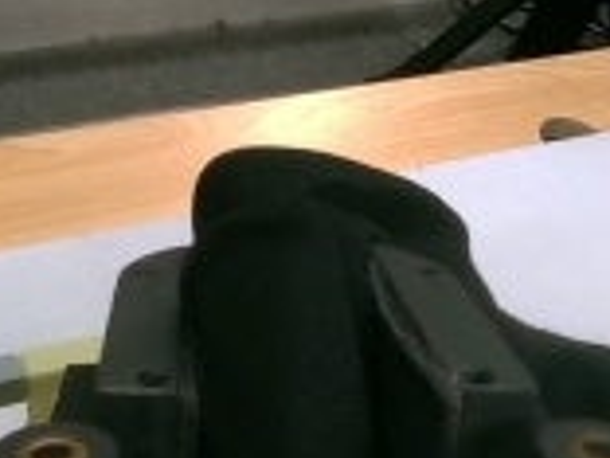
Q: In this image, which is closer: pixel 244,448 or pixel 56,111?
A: pixel 244,448
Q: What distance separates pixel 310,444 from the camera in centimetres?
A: 8.7 cm
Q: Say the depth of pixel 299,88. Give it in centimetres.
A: 155.6 cm
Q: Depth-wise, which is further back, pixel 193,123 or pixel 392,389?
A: pixel 193,123
